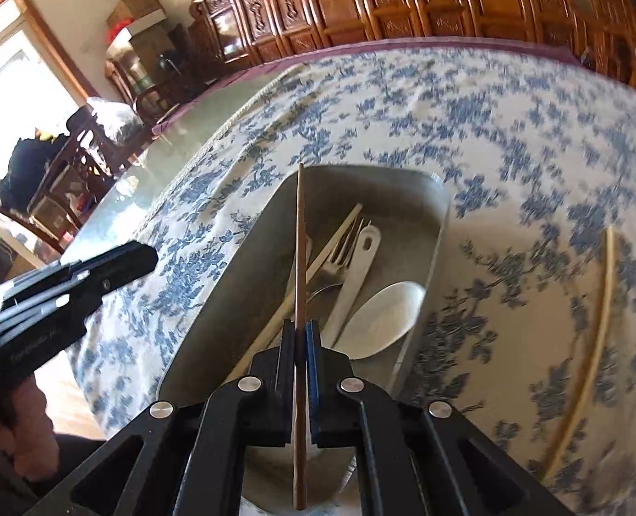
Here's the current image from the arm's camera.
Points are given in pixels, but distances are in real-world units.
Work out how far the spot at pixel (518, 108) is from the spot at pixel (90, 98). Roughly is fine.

230 centimeters

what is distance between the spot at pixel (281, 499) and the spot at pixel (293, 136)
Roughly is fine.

I get 39 centimeters.

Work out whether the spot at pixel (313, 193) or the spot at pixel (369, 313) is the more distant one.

The spot at pixel (313, 193) is further.

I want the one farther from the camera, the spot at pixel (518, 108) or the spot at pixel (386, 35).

The farther one is the spot at pixel (386, 35).

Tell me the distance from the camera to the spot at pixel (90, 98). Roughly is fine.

It's 126 centimeters away.

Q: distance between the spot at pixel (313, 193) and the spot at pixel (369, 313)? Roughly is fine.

Approximately 11 centimeters.

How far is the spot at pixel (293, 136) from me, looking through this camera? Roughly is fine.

It's about 36 centimeters away.

